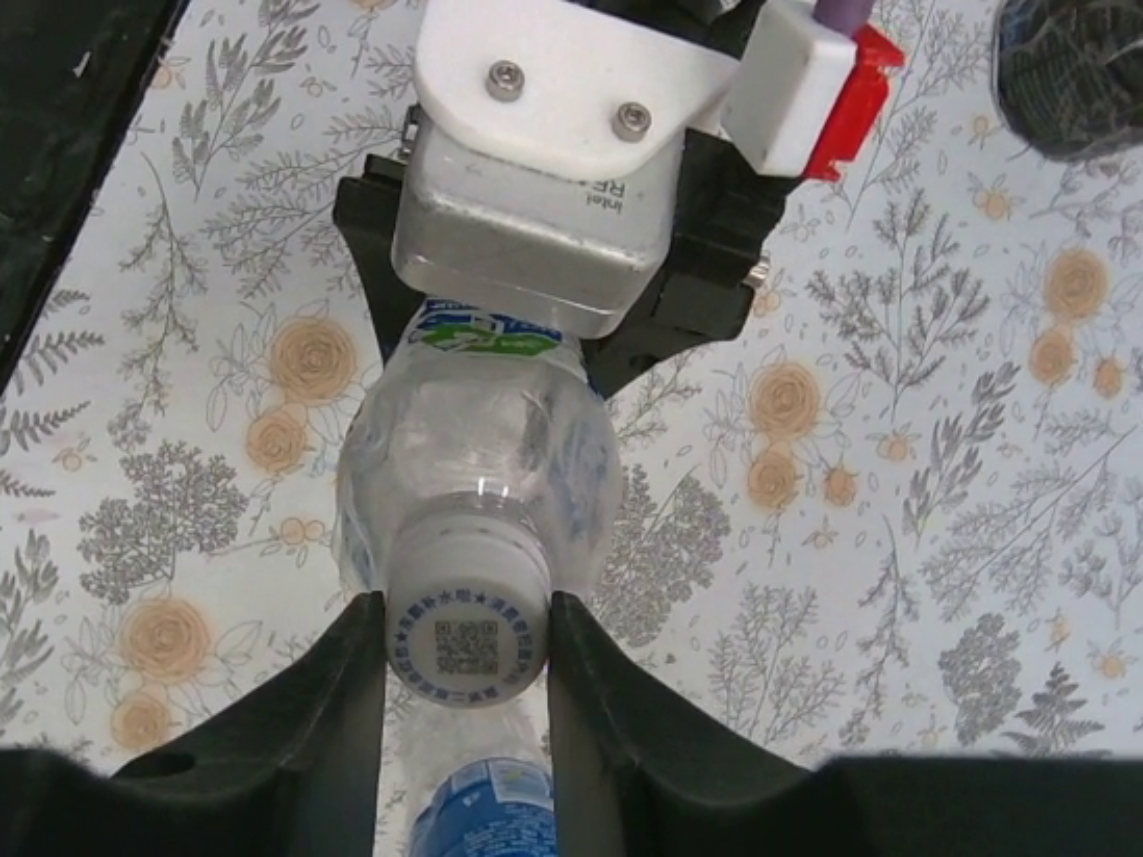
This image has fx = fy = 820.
Is it a mistake to try to cover the white cap at pixel (469, 577) with a cloth cut exactly to the outline of the QR code? Return JSON.

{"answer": "yes"}

The left gripper takes the QR code and the right gripper takes the white cap at pixel (469, 577), both held across their width. Which gripper is opened further, left arm or right arm? Return JSON.

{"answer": "right arm"}

After a quarter turn clockwise of the image, which of the bottle at pixel (479, 466) or the QR code lies closer to the right edge? Return JSON.

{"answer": "the bottle"}

